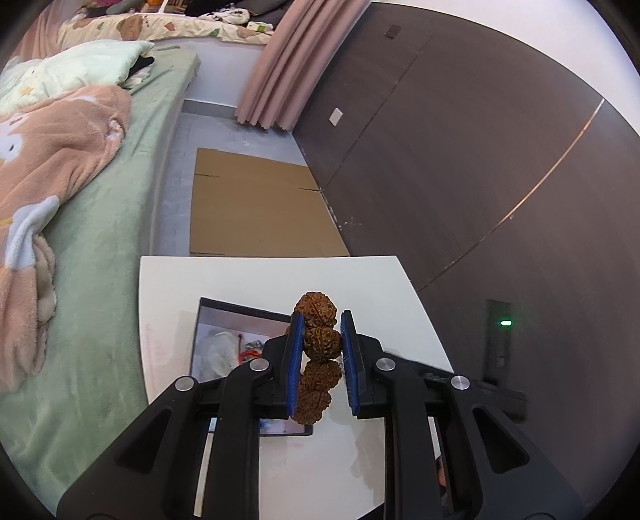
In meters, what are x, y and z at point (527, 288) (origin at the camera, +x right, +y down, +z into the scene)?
(0.581, 0.089, 0.506)

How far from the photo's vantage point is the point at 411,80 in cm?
81.1

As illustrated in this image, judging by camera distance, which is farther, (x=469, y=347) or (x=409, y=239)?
(x=409, y=239)

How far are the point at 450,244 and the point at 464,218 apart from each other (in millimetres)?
100

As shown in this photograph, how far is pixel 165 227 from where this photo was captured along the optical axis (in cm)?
76.2

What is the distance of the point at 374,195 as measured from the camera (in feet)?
3.349

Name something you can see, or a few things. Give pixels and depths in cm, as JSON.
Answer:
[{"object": "box", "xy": [236, 312], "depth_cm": 21.8}]

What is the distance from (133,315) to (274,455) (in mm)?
210

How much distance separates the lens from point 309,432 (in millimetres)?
173

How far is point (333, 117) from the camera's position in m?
1.261

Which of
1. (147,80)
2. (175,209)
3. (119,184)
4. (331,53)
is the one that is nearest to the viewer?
(119,184)

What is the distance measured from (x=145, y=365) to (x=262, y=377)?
0.196 meters

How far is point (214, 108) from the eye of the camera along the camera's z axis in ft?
4.328

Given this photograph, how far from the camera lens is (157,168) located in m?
0.405

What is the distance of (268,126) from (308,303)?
1628 mm

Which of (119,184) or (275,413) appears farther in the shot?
(119,184)

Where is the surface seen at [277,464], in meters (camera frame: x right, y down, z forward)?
(-0.043, 0.208, 0.178)

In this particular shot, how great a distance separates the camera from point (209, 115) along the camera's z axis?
4.423 feet
